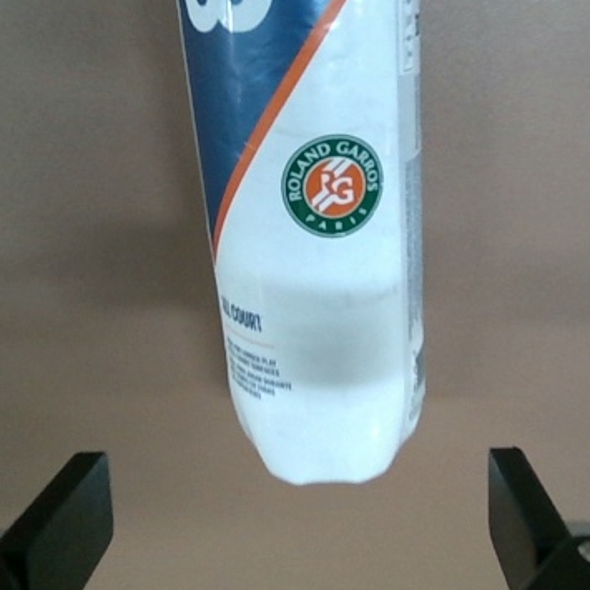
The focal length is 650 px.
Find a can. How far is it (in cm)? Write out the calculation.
Location: (306, 208)
Edge pixels: (200, 155), (419, 152)
Size in pixels = √((419 - 200)² + (155 - 152)²) = 219 px
Physical size ≈ 6.7 cm
Depth = focal length · physical size / size in pixels = 650 · 6.7 / 219 = 19.9 cm
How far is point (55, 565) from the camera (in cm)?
12.0
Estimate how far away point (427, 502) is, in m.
0.324
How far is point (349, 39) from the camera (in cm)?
17.0
